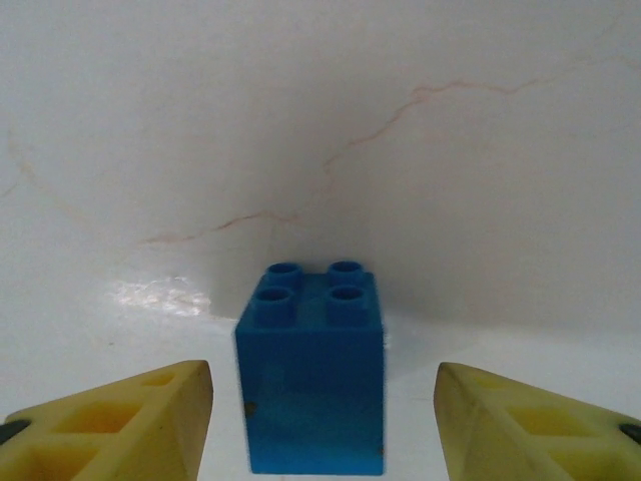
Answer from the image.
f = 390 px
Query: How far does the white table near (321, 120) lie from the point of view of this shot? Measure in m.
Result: Around 0.098 metres.
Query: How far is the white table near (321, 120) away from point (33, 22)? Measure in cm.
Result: Around 7.4 centimetres.
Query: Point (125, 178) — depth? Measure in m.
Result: Around 0.106 metres.
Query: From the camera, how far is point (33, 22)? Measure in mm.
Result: Around 96 millimetres.
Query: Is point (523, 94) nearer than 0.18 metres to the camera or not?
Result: Yes.
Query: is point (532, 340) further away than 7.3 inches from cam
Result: No.
